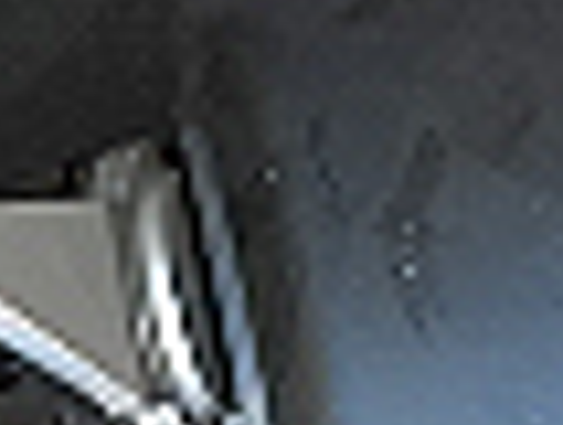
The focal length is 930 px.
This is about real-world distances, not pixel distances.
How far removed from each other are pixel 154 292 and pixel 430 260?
0.128 meters

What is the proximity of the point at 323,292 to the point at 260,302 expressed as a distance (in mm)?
28

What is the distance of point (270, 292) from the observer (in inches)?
15.95

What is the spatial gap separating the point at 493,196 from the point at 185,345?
14.5cm

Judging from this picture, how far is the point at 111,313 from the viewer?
0.303m

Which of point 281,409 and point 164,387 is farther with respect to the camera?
point 281,409

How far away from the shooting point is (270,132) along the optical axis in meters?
0.415

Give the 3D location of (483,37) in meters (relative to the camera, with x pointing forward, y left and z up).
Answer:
(0.405, -0.081, 0.071)

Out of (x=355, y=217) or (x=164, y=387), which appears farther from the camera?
(x=355, y=217)

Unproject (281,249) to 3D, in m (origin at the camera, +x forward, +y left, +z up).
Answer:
(0.407, 0.001, -0.016)

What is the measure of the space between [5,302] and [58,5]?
26.1 cm

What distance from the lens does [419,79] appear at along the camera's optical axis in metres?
0.407

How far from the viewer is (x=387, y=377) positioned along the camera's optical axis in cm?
39.3

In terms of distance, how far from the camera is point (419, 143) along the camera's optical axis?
404mm

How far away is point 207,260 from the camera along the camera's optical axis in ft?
1.229

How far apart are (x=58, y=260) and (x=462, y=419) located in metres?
0.188

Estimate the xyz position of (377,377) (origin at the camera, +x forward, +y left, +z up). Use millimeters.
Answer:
(394, -38, -69)

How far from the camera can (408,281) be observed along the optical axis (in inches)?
15.61

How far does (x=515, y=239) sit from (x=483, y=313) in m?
0.032

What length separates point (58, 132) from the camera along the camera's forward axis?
459 mm
